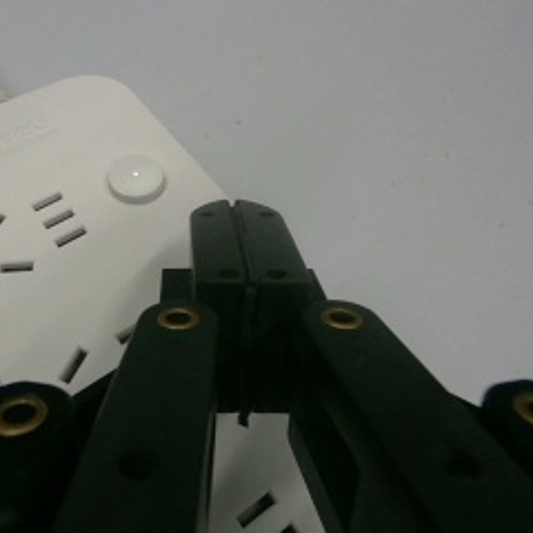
### In the photo, does the power strip at (16, 234) lie right or left of the round switch button at (136, 178)?
A) left B) right
A

### For grasp planning: is the width of the round switch button at (136, 178) more than 30 millimetres?
A) Yes B) No
B

